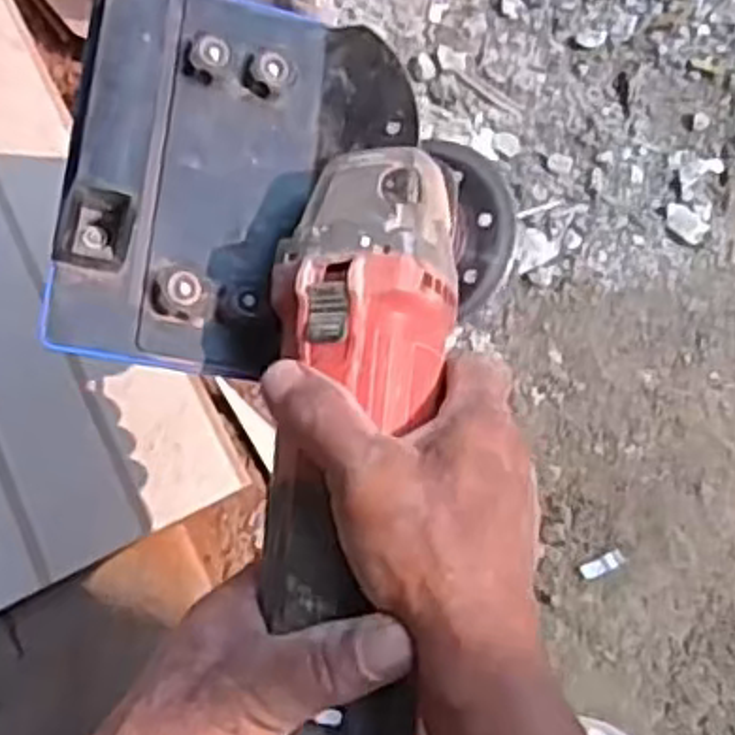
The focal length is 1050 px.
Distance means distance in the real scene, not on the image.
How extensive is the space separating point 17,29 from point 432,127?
326mm

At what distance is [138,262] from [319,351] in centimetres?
10.0

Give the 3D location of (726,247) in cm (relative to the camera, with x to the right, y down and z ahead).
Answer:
(27.3, -9.2, 80.2)

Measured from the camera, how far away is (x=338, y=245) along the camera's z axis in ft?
1.310

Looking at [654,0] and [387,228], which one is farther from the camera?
[654,0]

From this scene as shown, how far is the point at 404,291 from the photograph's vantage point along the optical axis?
0.392 m

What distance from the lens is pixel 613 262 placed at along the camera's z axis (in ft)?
2.582

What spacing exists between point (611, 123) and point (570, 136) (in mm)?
38

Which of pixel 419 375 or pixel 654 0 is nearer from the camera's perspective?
pixel 419 375

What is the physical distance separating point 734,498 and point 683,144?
0.295 metres

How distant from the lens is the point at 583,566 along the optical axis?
0.713m

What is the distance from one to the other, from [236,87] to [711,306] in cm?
45.1

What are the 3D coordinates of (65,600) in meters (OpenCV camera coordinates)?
(-0.173, 0.133, 0.607)

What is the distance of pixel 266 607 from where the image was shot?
0.385 meters

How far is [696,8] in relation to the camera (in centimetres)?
91.2

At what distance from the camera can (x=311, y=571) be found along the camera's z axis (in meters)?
0.371

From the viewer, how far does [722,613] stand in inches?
27.18

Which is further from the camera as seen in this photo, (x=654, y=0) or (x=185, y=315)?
(x=654, y=0)

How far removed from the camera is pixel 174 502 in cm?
62.0

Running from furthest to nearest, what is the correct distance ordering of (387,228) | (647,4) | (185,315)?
(647,4) → (185,315) → (387,228)

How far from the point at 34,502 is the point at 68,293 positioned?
23.7cm

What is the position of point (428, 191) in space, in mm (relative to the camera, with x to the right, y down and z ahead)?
(25, -72, 424)

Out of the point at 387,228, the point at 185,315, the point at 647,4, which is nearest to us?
the point at 387,228
